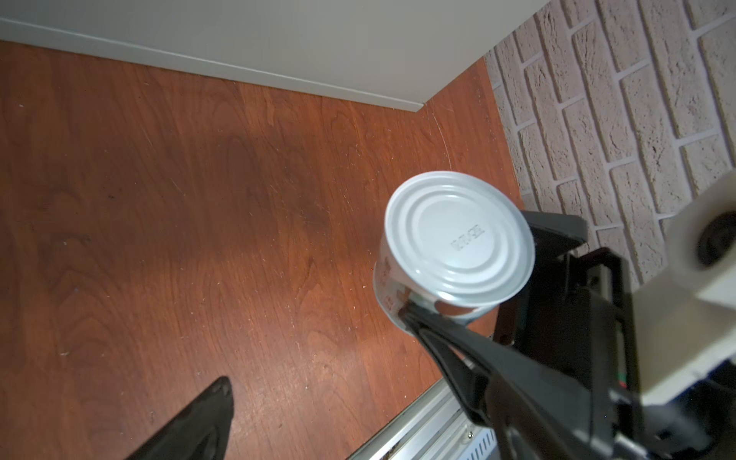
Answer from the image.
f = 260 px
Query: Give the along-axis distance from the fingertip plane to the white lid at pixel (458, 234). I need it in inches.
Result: 2.2in.
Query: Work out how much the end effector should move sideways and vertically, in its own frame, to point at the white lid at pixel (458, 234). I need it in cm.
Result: 5.1cm right and 3.1cm up.
